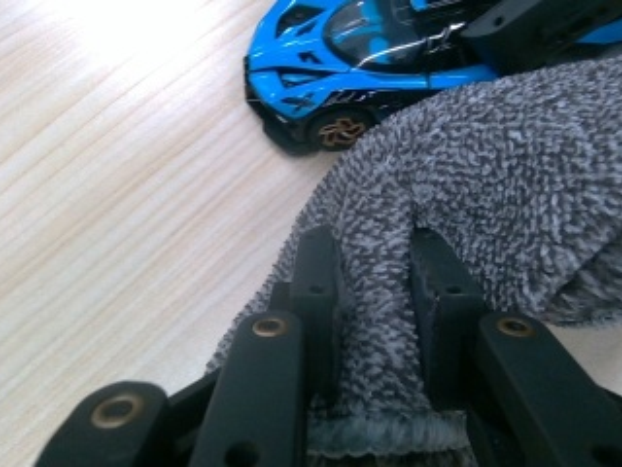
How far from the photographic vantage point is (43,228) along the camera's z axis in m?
0.155

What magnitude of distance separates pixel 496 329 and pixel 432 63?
0.103 m

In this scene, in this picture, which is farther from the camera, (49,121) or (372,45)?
(49,121)

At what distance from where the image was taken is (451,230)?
82mm

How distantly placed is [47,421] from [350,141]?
0.438 ft

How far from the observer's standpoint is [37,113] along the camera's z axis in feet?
0.574

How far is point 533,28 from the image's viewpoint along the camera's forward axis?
0.118 meters

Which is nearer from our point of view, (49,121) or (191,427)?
(191,427)

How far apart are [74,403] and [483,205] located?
0.432 ft

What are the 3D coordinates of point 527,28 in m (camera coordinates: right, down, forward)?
(0.062, -0.059, 0.118)

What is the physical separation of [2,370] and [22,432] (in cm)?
2.1

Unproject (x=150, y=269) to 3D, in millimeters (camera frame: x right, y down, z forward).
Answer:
(-55, 12, 147)

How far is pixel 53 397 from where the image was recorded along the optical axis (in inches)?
5.25

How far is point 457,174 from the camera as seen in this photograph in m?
0.080

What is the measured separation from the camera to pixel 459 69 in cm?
13.8

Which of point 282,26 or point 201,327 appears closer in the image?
point 201,327

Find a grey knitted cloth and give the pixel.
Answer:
[537,183]

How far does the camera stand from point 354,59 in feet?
0.474
